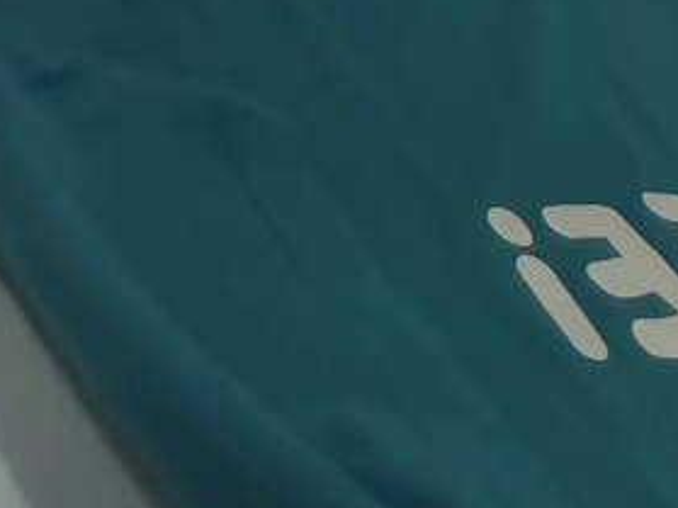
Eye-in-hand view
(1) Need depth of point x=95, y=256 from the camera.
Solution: 29.0 centimeters
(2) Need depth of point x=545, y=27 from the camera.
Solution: 46.5 centimeters
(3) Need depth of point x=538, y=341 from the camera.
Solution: 33.8 centimeters
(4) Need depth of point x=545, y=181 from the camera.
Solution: 39.4 centimeters
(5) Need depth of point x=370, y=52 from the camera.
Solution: 40.8 centimeters
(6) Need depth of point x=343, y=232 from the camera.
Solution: 34.0 centimeters
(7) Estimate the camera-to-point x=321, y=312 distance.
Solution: 31.4 centimeters
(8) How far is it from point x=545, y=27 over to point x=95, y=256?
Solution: 22.0 centimeters
